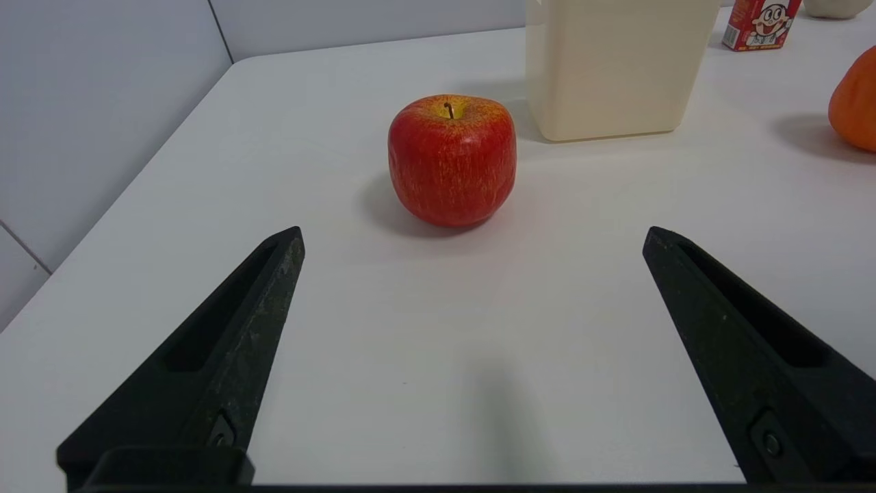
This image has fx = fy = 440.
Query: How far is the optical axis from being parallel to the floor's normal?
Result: 49°
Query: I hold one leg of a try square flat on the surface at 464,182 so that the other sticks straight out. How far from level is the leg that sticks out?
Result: 4°
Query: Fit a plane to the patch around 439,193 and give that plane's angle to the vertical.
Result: 1°
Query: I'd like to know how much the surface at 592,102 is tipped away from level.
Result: 86°
